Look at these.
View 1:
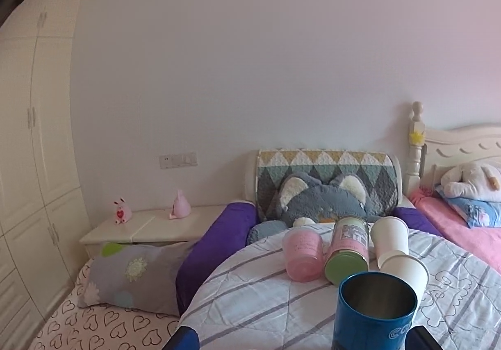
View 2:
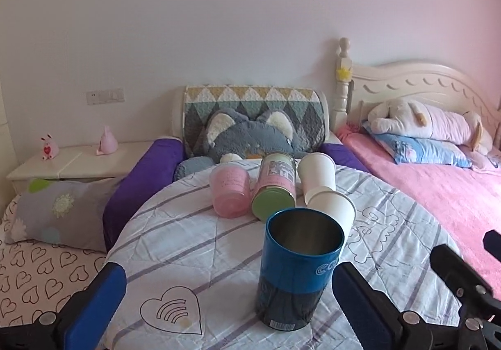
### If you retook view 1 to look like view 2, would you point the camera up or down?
down

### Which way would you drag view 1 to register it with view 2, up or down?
up

